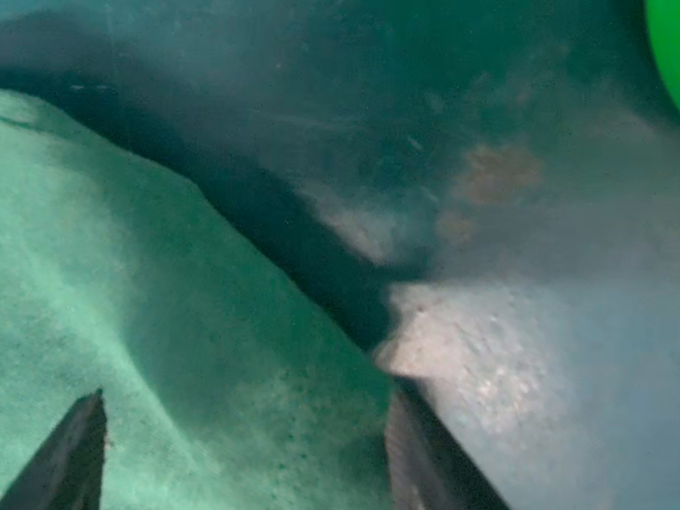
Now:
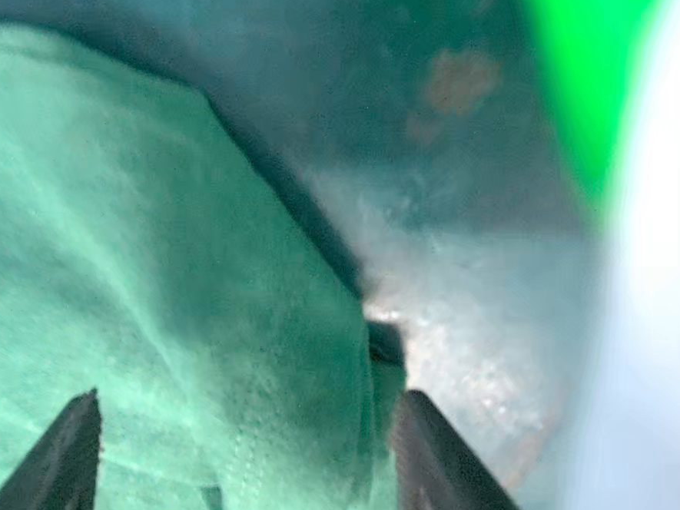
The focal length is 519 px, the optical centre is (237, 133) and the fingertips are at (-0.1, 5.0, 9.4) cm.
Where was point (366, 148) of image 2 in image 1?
[396, 241]
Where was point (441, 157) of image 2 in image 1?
[479, 250]
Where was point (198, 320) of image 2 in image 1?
[209, 418]
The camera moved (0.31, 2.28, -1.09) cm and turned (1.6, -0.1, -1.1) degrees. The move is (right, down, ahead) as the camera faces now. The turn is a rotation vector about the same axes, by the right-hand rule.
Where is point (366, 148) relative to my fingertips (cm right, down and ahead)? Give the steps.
In image 1: (396, 241)
Lens distortion: small
Corrected for the turn = (396, 241) rotated by (-1.6, 0.1, 1.1) degrees = (396, 259)
Disparity in y = 259 - 148 = 111 px
Pixels from centre = 259 - 133 = 126 px
Depth = (focal length · move down - pixels from centre · move ahead) / disparity = (519 · 2.28 - 126 · (-1.09)) / 111 = (1183.32 - (-137.34)) / 111 = 1320.66 / 111 = 11.9 cm
Right of the camera = (x - centre x) · depth / focal length = (366 - 237) · 11.9 / 519 = 3.0 cm
Down from the camera = (y - centre y) · depth / focal length = (148 - 133) · 11.9 / 519 = 0.3 cm
From the fingertips = (right, down, depth) - fingertips = (3.0, 0.3, 11.9) - (-0.1, 5.0, 9.4) = (3.1, -4.7, 2.5) cm
Between the fingers? no
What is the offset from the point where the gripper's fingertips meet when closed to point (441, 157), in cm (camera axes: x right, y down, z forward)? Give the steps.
In image 1: (479, 250)
Lens distortion: small
Corrected for the turn = (479, 250) rotated by (-1.6, 0.1, 1.1) degrees = (479, 270)
Disparity in y = 270 - 157 = 113 px
Pixels from centre = 270 - 133 = 137 px
Depth = (focal length · move down - pixels from centre · move ahead) / disparity = (519 · 2.28 - 137 · (-1.09)) / 113 = (1183.32 - (-149.33)) / 113 = 1332.65 / 113 = 11.8 cm
Right of the camera = (x - centre x) · depth / focal length = (441 - 237) · 11.8 / 519 = 4.6 cm
Down from the camera = (y - centre y) · depth / focal length = (157 - 133) · 11.8 / 519 = 0.5 cm
From the fingertips = (right, down, depth) - fingertips = (4.6, 0.5, 11.8) - (-0.1, 5.0, 9.4) = (4.7, -4.5, 2.4) cm
Between the fingers? no
